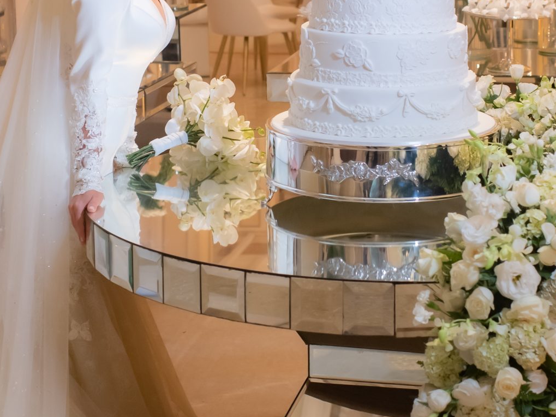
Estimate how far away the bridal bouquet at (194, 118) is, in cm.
335.5
